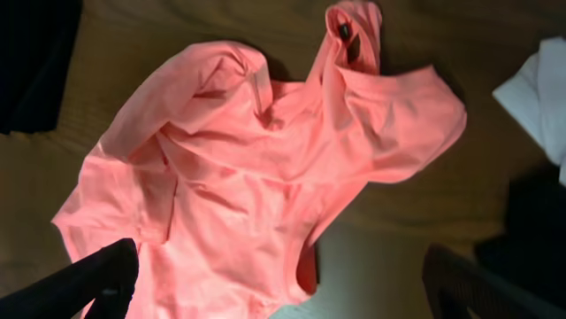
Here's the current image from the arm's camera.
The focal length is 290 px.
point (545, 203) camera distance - 267 millimetres
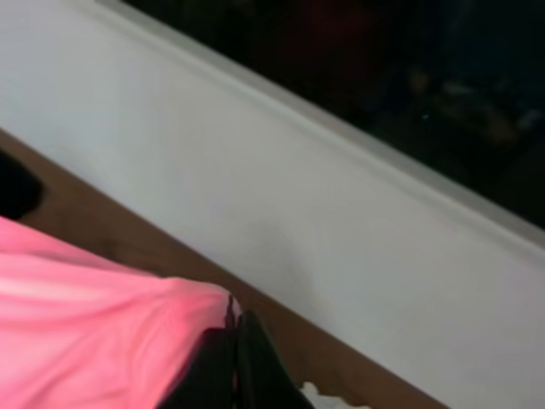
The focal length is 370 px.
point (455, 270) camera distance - 601 millimetres
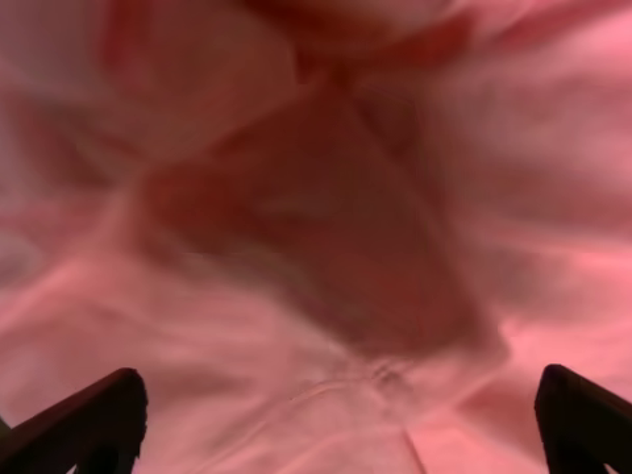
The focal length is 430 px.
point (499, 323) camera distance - 130 millimetres
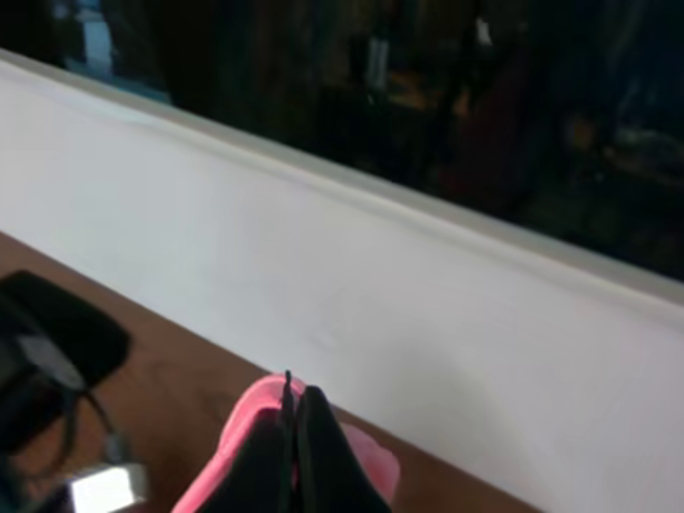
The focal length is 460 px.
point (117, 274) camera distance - 848 millimetres
